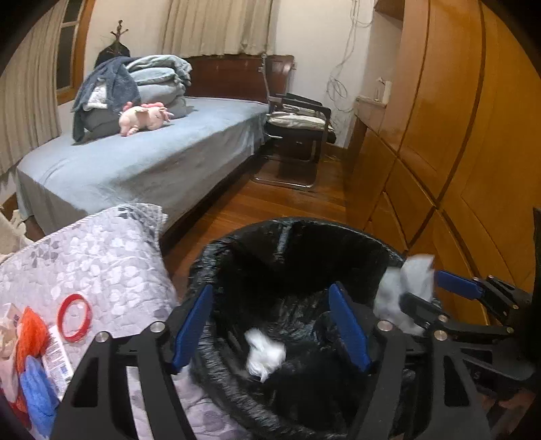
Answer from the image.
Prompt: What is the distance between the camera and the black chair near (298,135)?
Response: ~122.0 centimeters

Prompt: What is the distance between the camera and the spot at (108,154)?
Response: ~59.7 centimeters

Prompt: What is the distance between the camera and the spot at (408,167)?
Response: ~53.6 centimeters

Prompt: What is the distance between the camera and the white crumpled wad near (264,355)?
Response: ~26.3 centimeters

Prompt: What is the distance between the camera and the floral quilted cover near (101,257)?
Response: ~23.1 centimeters

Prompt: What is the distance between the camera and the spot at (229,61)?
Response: ~166.6 centimeters

